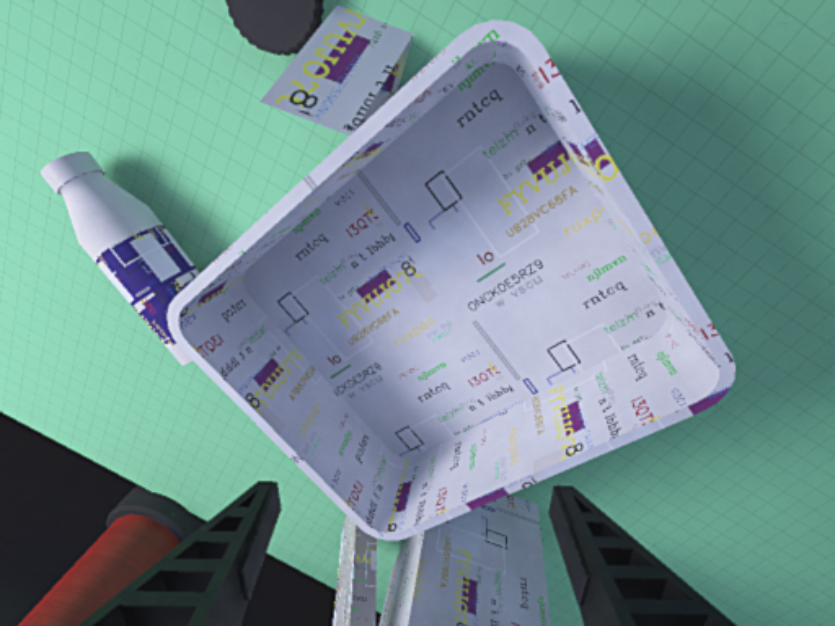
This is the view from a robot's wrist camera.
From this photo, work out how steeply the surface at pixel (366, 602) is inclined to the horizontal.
90°

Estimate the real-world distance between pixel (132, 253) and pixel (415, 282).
177 mm

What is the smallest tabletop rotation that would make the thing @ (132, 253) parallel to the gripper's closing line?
58°

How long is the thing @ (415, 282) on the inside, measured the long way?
223 mm

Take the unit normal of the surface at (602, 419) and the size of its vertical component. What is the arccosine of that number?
90°

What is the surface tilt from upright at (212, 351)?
0°

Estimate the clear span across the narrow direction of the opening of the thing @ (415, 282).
191 mm

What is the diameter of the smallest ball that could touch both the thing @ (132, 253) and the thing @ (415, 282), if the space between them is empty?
9 mm

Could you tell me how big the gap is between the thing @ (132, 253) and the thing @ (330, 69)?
130 mm

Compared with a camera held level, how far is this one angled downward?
64°

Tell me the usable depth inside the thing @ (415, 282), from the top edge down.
71 mm

